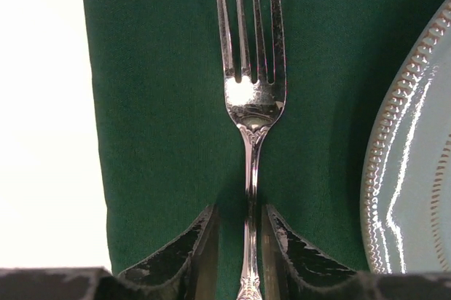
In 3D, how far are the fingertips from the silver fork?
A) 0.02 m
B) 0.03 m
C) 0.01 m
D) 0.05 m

D)

